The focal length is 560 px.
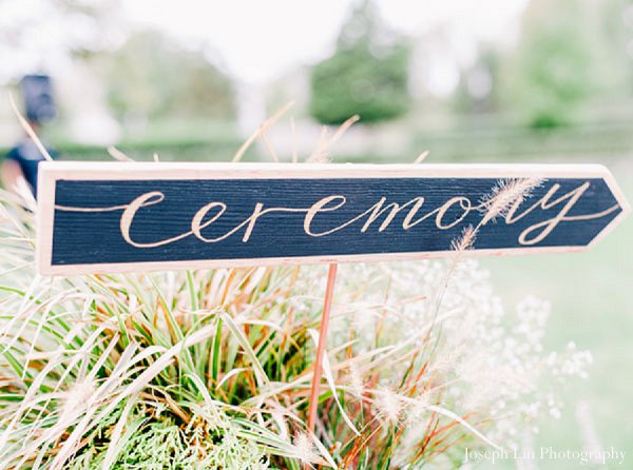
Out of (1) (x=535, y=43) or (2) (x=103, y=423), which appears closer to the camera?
(2) (x=103, y=423)

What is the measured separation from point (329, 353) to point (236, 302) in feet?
0.84

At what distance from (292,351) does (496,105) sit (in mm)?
29475

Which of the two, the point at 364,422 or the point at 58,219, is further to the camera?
the point at 364,422

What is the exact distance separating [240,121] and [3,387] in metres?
27.3

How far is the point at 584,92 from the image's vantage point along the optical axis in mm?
15312

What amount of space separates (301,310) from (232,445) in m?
0.45

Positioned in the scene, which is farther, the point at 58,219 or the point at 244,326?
the point at 244,326

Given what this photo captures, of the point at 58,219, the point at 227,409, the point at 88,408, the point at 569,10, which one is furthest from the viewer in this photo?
the point at 569,10

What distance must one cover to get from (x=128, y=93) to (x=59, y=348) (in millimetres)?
23469

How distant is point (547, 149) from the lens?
575 inches

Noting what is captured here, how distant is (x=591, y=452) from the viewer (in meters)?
1.64

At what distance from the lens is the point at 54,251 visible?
0.88m

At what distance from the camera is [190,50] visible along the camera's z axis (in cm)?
2903

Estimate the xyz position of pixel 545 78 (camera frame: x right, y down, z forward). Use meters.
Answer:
(6.20, -4.23, 15.12)

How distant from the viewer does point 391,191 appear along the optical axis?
108cm

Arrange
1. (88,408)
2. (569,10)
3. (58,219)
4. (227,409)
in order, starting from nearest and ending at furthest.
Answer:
(58,219) → (88,408) → (227,409) → (569,10)

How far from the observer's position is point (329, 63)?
1720cm

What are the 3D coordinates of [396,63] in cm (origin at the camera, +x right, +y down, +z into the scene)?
(239, -515, 1681)

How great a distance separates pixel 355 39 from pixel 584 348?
1492 centimetres

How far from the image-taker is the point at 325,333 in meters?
1.09

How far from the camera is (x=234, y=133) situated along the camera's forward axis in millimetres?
14742

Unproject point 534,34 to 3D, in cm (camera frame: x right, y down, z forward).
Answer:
(599, -552, 1538)
